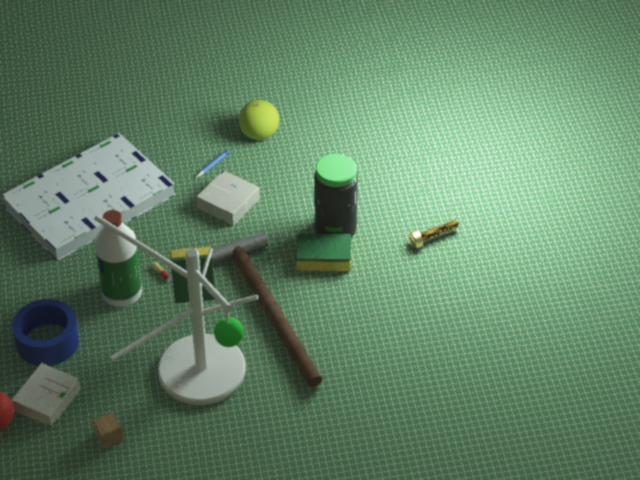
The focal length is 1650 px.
**Question:** Any idea how wide the sponge located at (323, 252) is?
**Answer:** approx. 6cm

**Question:** What does the sponge located at (323, 252) measure lengthwise?
**Answer:** approx. 9cm

**Question:** Give your best guess for how wide the roll of tape is.
**Answer:** approx. 10cm

**Question:** Estimate how far from the lens the bottle is.
**Answer:** approx. 265cm

**Question:** Tell me the distance from the camera to the sponge located at (323, 252).
**Answer:** approx. 276cm

